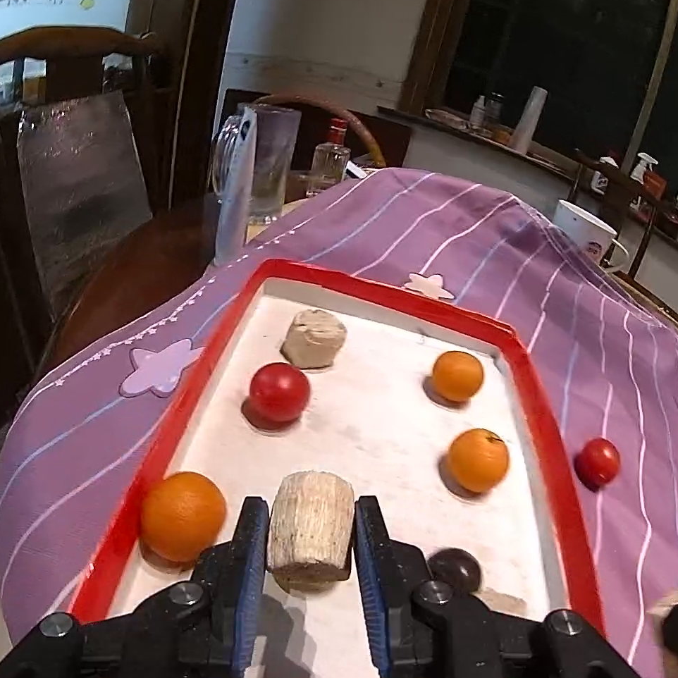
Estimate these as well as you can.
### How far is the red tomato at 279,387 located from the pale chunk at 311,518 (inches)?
The distance is about 4.6 inches.

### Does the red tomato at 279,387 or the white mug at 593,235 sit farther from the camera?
The white mug lies farther out.

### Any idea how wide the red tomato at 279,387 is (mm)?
It measures about 31 millimeters.

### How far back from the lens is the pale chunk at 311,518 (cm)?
It's 10.7 centimeters away.

